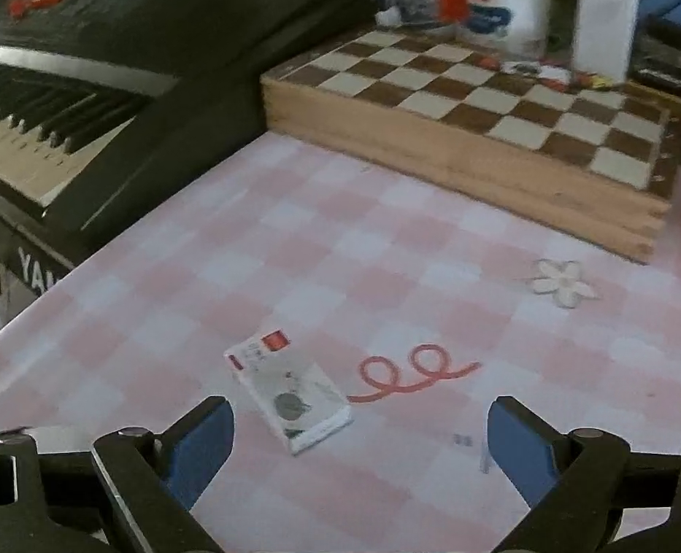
Operator: Find the depth of pixel (671, 385). [meters]
Robot: 0.221
Operator: Range to pixel (498, 28) in meters?
Robot: 0.447
Operator: whats closer to the camera pixel (344, 97) or pixel (501, 481)
Robot: pixel (501, 481)
Operator: Pixel (466, 273) — depth in meters?
Robot: 0.283
Operator: Estimate the camera's range to pixel (537, 451). [meters]
Robot: 0.100
Operator: Check: pixel (601, 283) nearer than 0.51 m to camera? Answer yes or no.
Robot: Yes.
Operator: dist pixel (537, 451) to pixel (344, 97) in meters?
Robot: 0.289
